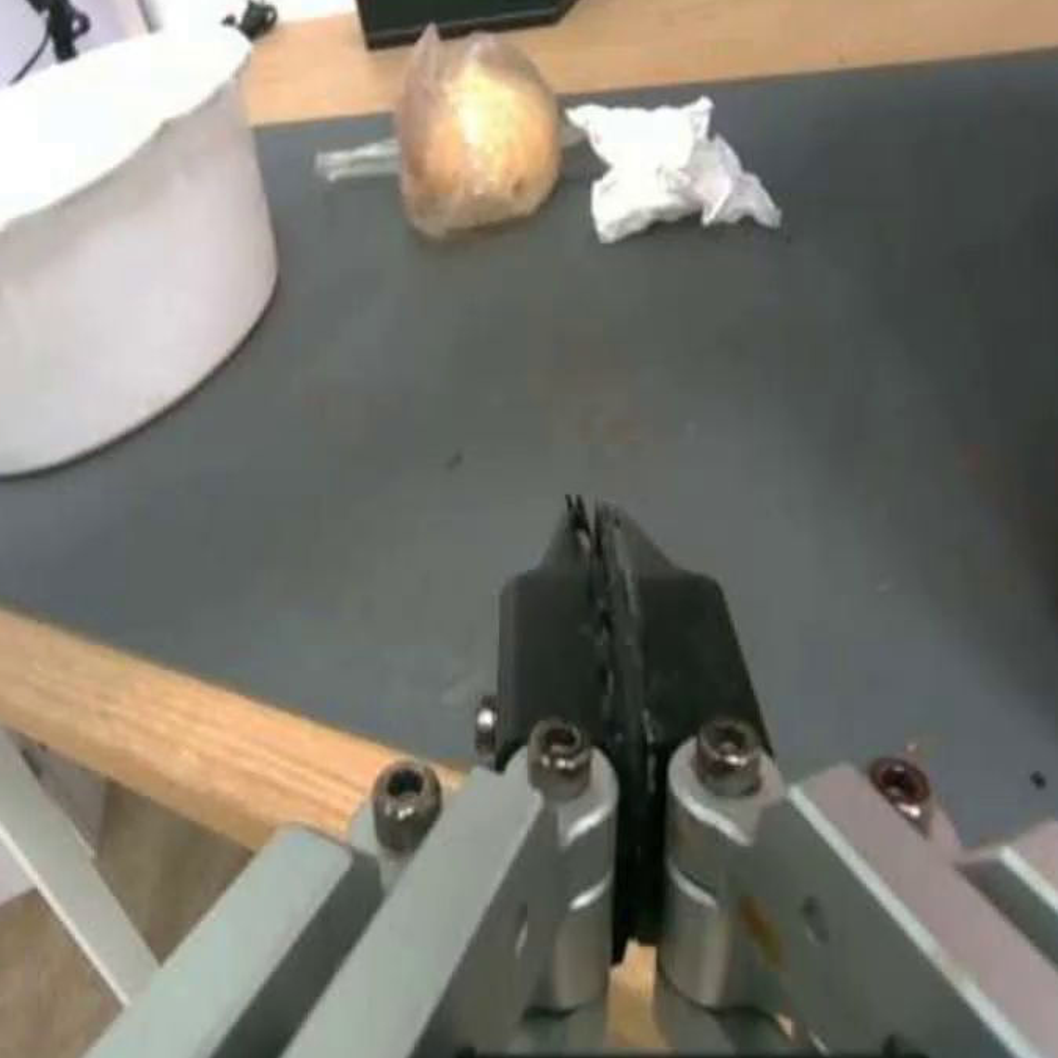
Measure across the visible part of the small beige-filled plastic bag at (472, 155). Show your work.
Real size ≈ 9.4 cm
Edges: (399, 94), (535, 209)
Apparent size = √((535 − 399)² + (209 − 94)²) = 178 px
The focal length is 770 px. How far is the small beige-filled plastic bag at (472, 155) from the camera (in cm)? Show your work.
Depth = focal length × real size ÷ apparent size = 770 × 9.4 ÷ 178 = 40.7 cm
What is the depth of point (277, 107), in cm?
67.6
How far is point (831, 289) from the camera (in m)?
0.32
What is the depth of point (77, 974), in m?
1.09
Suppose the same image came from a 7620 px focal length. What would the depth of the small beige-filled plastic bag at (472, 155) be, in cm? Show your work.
Depth = focal length × real size ÷ apparent size = 7620 × 9.4 ÷ 178 = 402.4 cm
